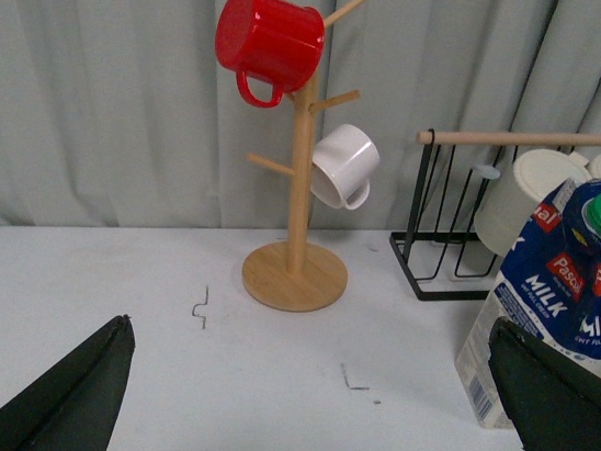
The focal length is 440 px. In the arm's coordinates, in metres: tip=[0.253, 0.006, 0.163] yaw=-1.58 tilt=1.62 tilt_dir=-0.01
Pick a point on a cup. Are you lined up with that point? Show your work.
Cup: pixel (269, 40)
Spot straight below the gripper: below the image
Error right in the image ≈ -0.006 m
Error up in the image ≈ 0.290 m
Image right, in the arm's axes = (cos(yaw), sin(yaw)) = (cos(-1.58), sin(-1.58)) = (-0.009, -1.000)
Image up, in the arm's axes = (-sin(yaw), cos(yaw)) = (1.000, -0.009)
Move = error right × image right + error up × image up = -0.006 × (-0.009, -1.000) + 0.290 × (1.000, -0.009) = (0.290, 0.003) m
Target = tip + move = (0.253, 0.006) + (0.290, 0.003) = (0.543, 0.009) m
Distance to move = √(0.290² + 0.003²) = 0.290 m
Lined up (within 0.02 m)? 0.290 ≥ 0.02, so no
